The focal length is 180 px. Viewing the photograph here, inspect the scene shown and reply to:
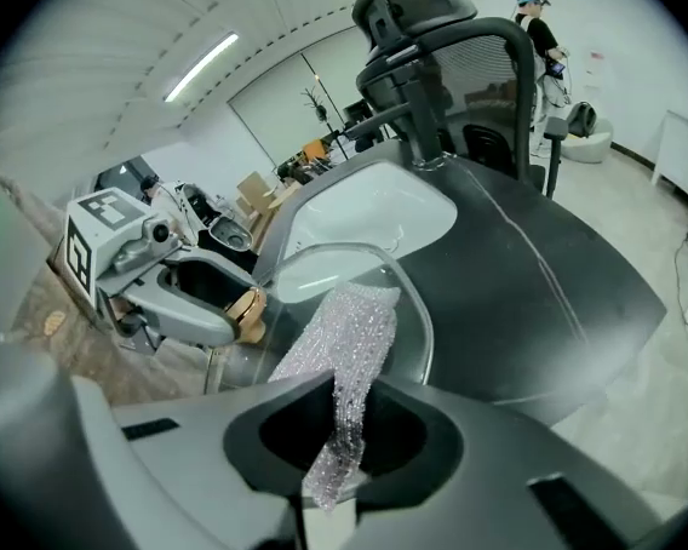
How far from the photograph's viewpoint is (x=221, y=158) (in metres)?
3.139

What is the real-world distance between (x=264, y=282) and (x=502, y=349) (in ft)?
1.049

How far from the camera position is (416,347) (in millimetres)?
122

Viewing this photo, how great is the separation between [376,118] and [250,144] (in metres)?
4.292

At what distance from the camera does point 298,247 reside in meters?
0.431

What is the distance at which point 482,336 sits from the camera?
10.4 cm

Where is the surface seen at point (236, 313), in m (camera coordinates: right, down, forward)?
(-0.092, 0.032, 0.143)

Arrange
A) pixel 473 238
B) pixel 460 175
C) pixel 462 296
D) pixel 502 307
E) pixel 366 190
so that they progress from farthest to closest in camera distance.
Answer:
1. pixel 366 190
2. pixel 460 175
3. pixel 473 238
4. pixel 462 296
5. pixel 502 307

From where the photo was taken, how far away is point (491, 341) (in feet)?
0.325

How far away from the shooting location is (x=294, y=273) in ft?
0.907

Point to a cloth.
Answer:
[348, 342]

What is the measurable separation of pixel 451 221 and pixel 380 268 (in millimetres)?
105

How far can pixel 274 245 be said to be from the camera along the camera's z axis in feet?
1.386

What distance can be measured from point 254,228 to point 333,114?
2.766 metres

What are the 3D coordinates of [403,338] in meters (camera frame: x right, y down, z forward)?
(0.046, 0.049, 0.131)

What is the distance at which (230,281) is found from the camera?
0.165m

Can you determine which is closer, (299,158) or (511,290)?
(511,290)
